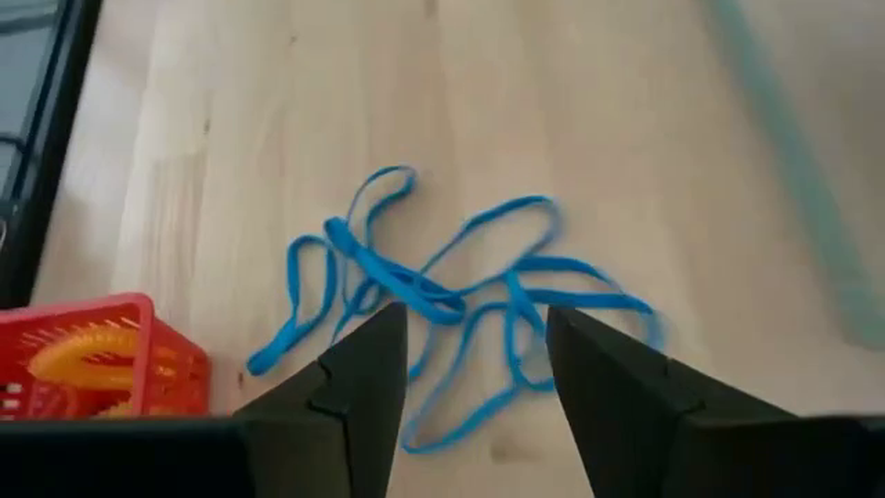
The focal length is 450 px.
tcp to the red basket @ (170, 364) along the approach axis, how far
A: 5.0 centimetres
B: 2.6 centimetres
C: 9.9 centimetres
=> A
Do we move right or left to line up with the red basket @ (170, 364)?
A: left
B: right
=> A
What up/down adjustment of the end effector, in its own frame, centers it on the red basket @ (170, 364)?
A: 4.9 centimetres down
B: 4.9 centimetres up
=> A
